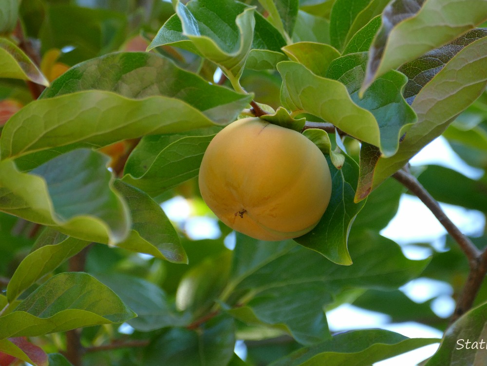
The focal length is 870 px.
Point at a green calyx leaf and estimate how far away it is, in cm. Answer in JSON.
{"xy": [284, 119], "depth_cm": 46.5}
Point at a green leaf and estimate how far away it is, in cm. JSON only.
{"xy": [150, 82], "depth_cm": 43.9}
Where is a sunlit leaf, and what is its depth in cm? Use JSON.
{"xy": [454, 92], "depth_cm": 45.1}
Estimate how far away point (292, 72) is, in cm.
43.7
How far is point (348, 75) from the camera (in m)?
0.47
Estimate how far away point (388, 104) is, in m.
0.44
